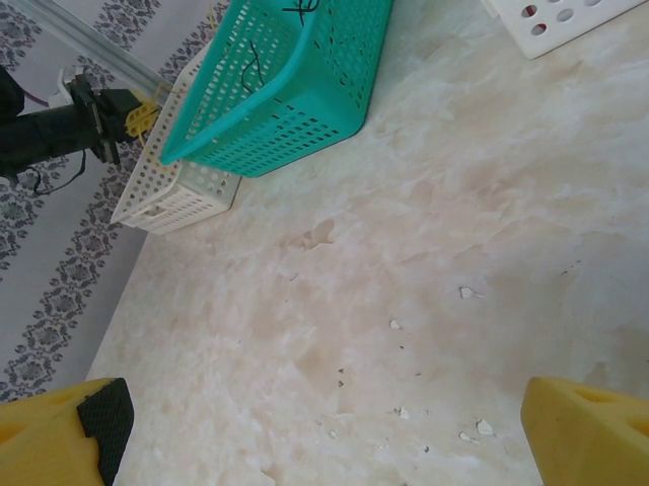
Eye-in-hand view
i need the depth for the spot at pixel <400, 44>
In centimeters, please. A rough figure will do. approximately 40 cm
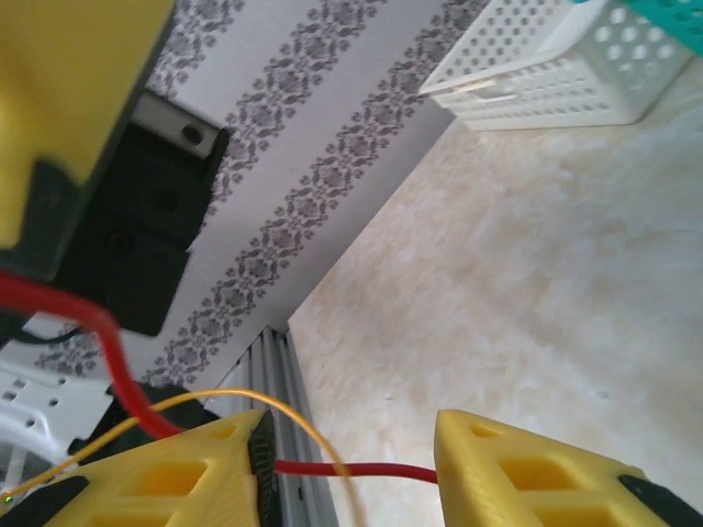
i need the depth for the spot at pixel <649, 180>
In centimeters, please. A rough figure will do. approximately 26 cm
